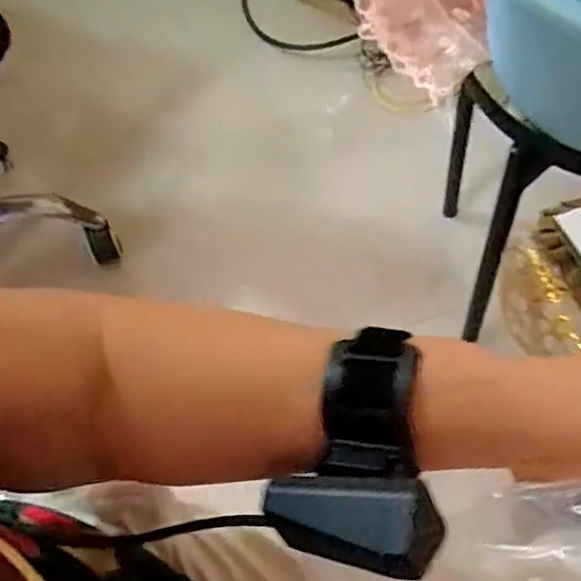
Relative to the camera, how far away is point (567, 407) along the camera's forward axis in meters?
0.219

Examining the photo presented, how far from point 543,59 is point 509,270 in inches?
9.96

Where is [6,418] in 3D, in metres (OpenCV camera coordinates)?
(-0.108, 0.052, 0.264)

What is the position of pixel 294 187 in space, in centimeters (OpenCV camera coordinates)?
(1.6, -16.7, 115.2)

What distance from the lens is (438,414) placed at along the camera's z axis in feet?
0.786

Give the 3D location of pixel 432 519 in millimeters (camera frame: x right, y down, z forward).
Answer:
(54, 87, 232)

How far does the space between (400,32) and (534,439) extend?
23.37 inches

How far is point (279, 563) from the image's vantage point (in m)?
0.328

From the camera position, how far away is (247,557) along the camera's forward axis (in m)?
0.331

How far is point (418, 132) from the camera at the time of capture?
1.157m

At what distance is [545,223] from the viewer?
41.9cm

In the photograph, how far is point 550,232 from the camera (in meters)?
0.415

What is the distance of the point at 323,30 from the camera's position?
124.5cm

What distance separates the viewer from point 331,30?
1242mm
